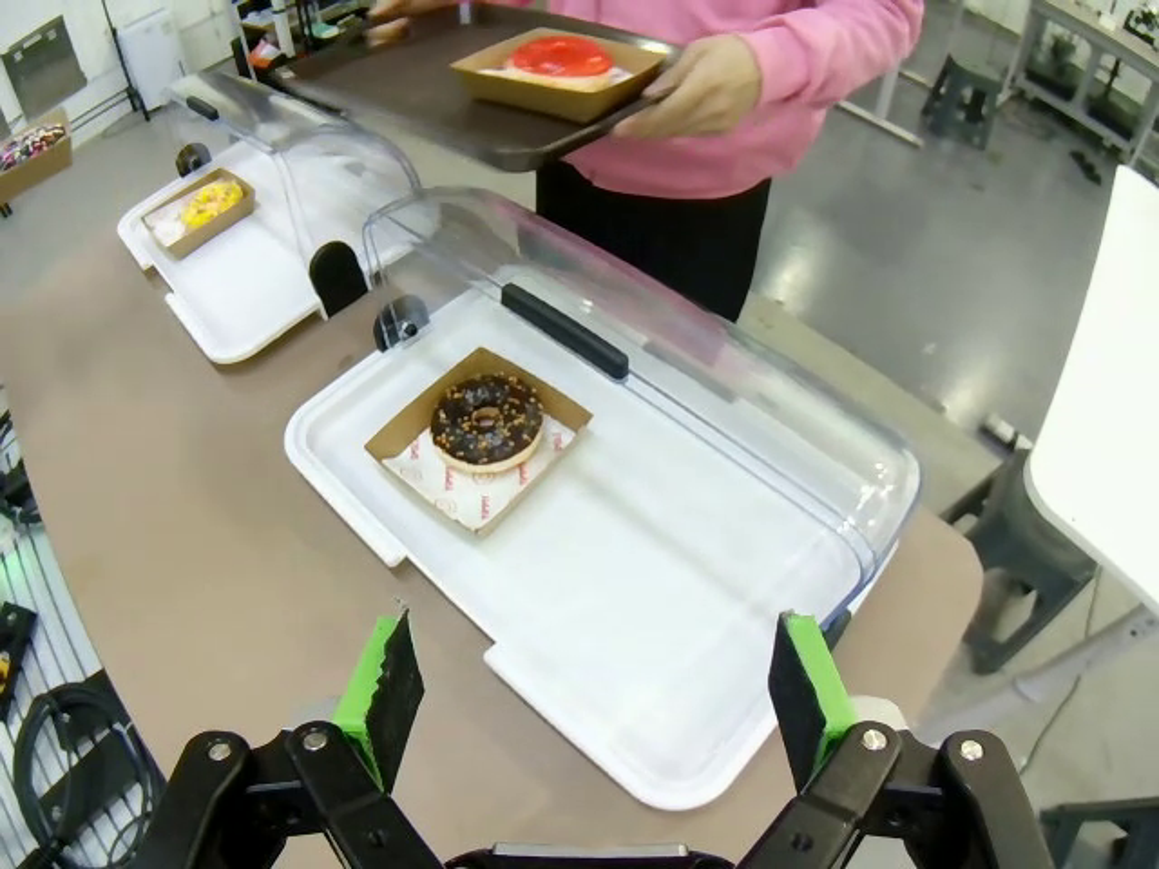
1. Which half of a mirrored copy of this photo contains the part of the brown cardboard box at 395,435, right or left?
right
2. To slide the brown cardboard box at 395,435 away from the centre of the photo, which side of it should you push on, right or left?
right
